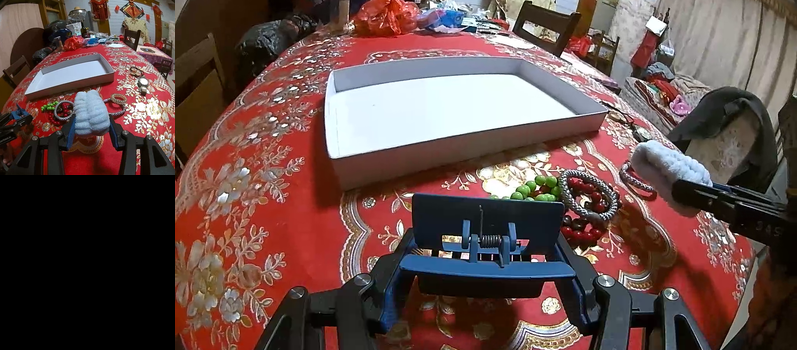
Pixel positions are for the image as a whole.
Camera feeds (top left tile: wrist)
<question>Is the jar at [59, 43] at less than 1300 mm from the camera?</question>
<answer>Yep</answer>
<question>Is the wine bottle at [84, 31] at less than 1600 mm from the camera?</question>
<answer>Yep</answer>
<question>Is the point at [31, 124] at less than 280 mm from the camera?</question>
<answer>Yep</answer>
<question>Is the metal wristwatch at [142, 83] at less than 500 mm from the camera?</question>
<answer>Yep</answer>
